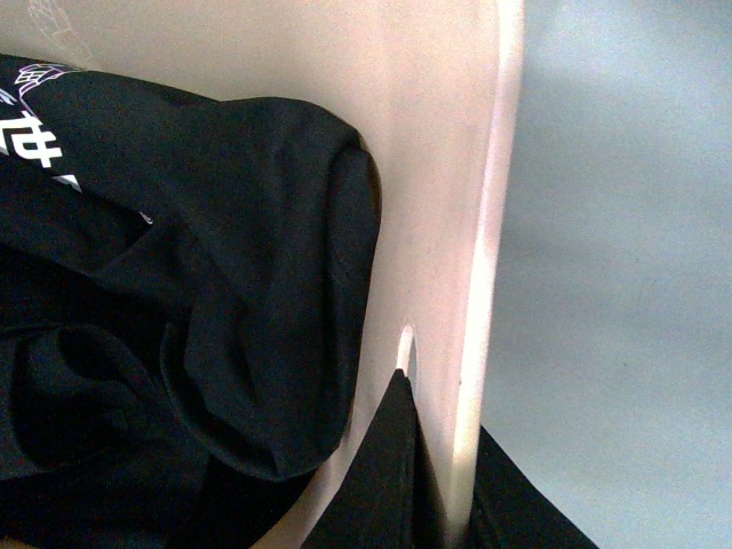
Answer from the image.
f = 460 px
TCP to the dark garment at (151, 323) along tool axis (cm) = 12
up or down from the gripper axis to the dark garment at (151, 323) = down
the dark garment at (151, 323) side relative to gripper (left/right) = left
